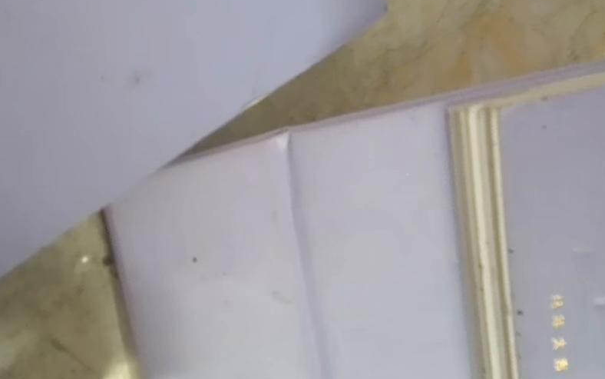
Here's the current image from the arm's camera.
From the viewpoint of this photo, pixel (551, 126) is 11.2 centimeters away.
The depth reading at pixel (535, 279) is 11.8 centimeters.
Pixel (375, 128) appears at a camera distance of 10.8 centimeters.
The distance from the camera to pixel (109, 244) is 10.0 centimeters.
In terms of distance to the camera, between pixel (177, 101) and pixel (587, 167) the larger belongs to pixel (587, 167).
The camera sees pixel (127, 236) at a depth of 9.9 centimeters.
